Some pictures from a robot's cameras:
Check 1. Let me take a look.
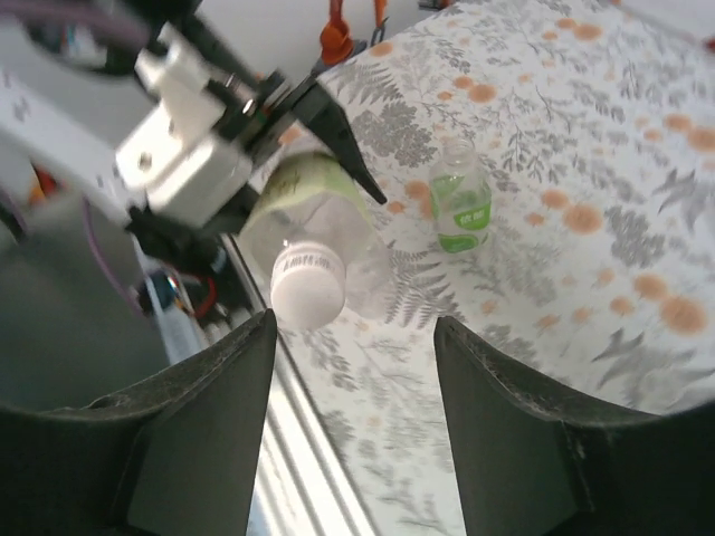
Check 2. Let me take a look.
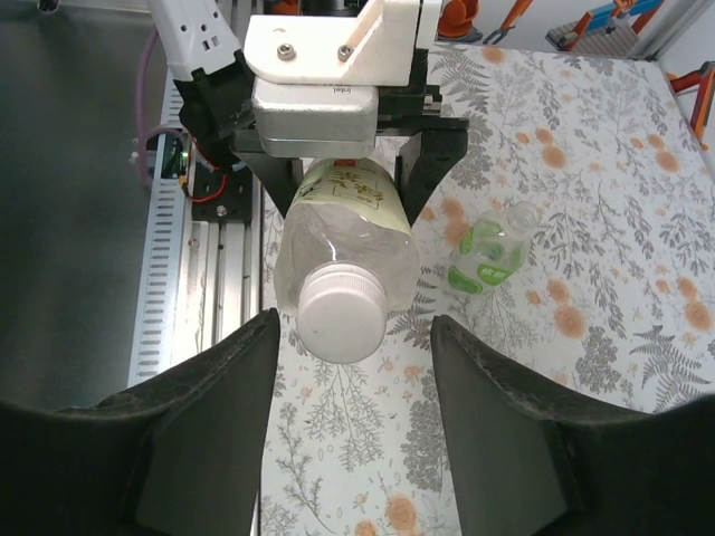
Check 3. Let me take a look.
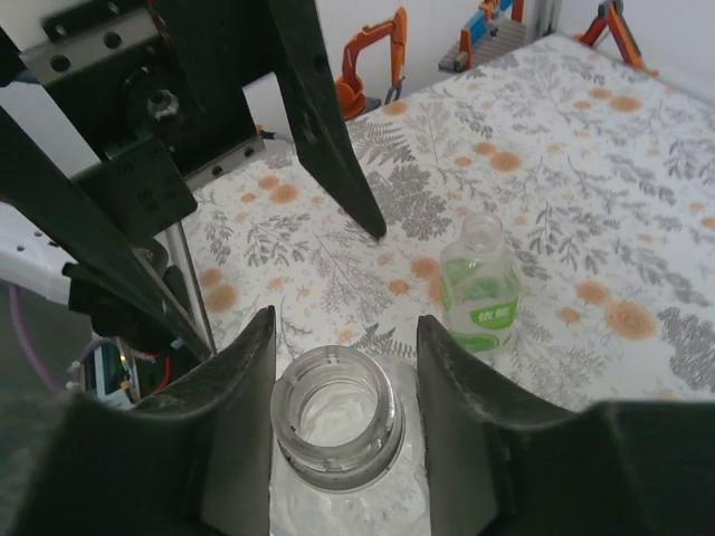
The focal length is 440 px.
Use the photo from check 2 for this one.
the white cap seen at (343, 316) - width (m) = 0.030
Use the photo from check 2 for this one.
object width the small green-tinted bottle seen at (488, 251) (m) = 0.065
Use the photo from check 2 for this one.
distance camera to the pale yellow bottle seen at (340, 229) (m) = 0.173
